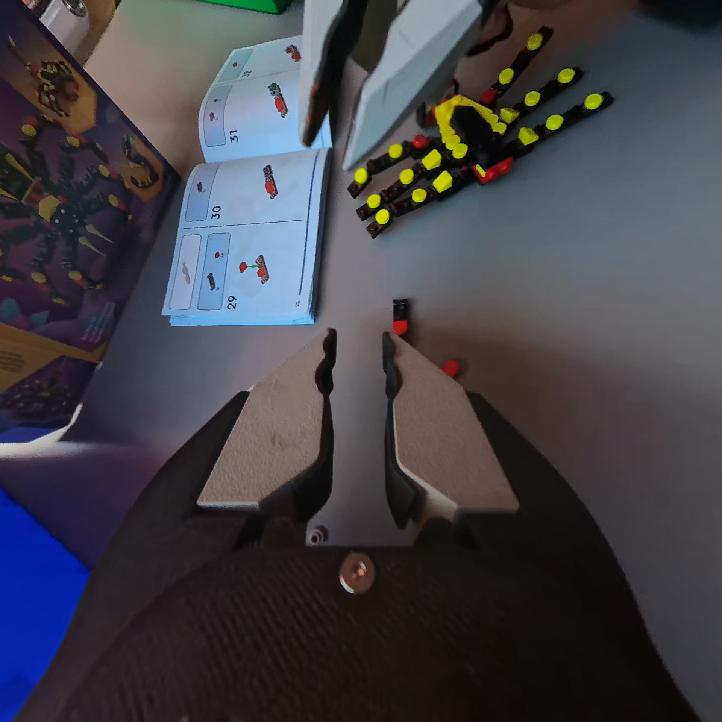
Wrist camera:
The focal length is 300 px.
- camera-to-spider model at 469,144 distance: 17.2 centimeters
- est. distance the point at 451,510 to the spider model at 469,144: 19.3 centimeters
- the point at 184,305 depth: 20.0 centimeters
